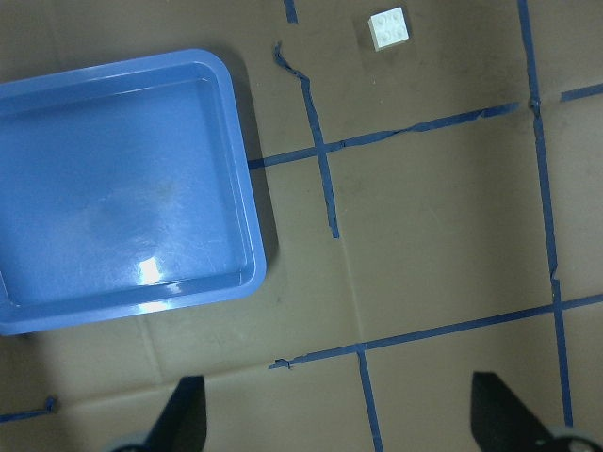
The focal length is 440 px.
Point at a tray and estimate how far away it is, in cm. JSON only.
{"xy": [128, 218], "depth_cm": 49.4}
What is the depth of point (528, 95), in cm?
47.0
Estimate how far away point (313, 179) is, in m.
0.487
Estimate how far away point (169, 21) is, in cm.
45.7
